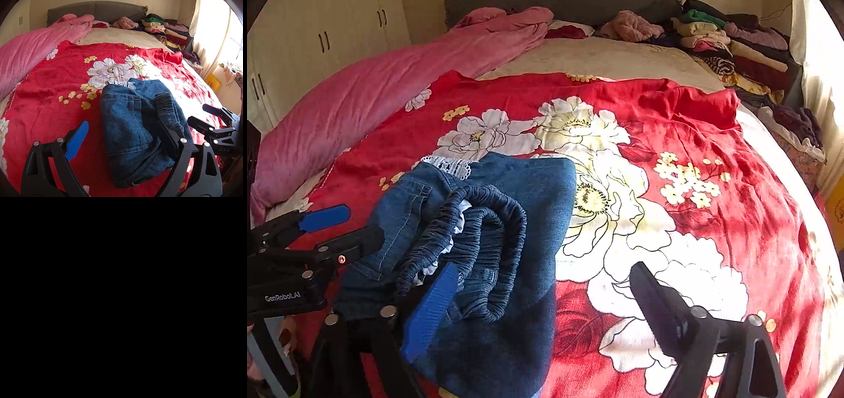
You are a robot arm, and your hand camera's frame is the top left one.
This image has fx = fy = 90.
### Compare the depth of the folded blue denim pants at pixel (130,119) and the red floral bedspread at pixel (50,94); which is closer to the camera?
Looks like the folded blue denim pants.

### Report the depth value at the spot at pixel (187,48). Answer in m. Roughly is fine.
Somewhere near 1.32 m.

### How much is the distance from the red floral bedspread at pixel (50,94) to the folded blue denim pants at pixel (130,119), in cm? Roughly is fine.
It comes to 22 cm.

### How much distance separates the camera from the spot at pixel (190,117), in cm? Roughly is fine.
Approximately 12 cm.

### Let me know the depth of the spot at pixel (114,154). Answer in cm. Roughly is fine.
About 11 cm.

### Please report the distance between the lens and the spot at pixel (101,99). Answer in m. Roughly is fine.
The spot at pixel (101,99) sits about 0.17 m away.

